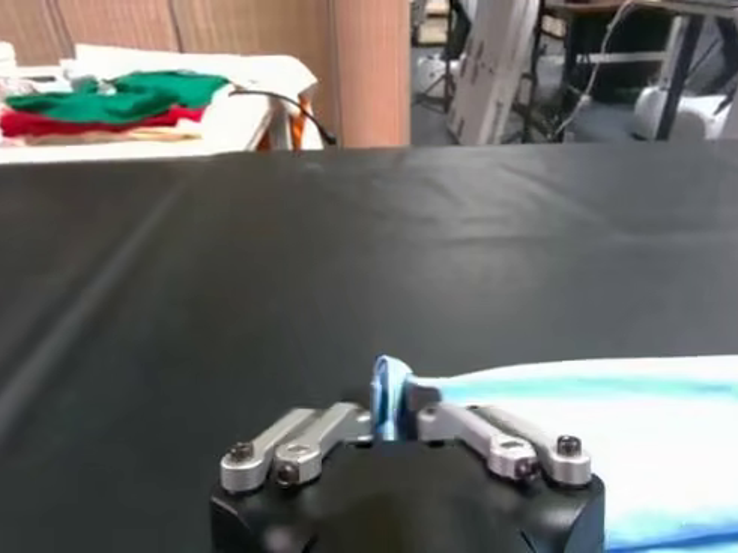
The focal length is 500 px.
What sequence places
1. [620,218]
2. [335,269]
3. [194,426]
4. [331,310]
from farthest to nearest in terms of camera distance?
[620,218], [335,269], [331,310], [194,426]

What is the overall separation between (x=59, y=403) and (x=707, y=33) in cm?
344.6

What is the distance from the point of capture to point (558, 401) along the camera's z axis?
0.250 m

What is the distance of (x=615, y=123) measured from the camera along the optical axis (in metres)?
3.036

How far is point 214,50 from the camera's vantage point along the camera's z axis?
4.983 feet

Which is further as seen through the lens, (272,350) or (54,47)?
(54,47)

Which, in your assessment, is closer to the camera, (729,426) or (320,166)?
(729,426)

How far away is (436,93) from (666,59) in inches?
59.33

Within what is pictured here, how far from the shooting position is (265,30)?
156.1 cm

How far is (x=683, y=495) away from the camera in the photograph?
22.3 cm

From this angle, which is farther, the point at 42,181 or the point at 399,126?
the point at 399,126

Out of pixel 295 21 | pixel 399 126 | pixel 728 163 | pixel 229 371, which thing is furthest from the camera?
pixel 295 21

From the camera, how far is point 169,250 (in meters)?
0.364

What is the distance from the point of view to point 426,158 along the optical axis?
1.588ft

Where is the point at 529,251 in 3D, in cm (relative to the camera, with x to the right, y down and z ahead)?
(11.2, -1.7, 34.2)

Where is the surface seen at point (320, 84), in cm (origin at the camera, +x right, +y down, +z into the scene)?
(-17.0, -67.6, 174.4)

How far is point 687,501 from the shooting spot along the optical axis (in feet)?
0.724

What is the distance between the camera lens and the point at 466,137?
2.733 m

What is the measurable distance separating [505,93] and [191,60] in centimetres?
184.9

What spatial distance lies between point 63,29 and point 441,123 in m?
2.140

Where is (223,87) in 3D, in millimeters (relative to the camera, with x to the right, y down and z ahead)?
(-211, -273, 714)

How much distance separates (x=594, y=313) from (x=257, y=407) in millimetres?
195

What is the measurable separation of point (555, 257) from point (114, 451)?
282mm
